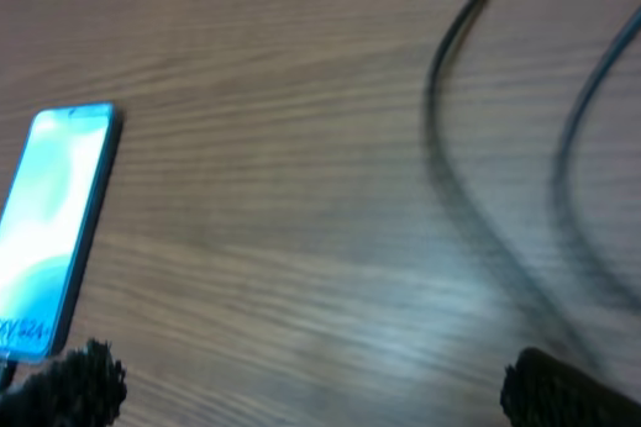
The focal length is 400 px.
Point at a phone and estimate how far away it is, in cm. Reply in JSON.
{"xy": [16, 331], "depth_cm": 22.6}
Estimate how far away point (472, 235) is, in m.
0.172
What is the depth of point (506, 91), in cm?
18.6
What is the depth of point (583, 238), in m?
0.158
